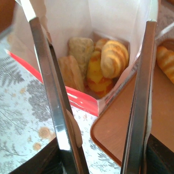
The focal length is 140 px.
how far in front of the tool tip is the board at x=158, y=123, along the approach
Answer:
21.4 centimeters
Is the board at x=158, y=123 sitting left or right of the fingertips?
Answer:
right
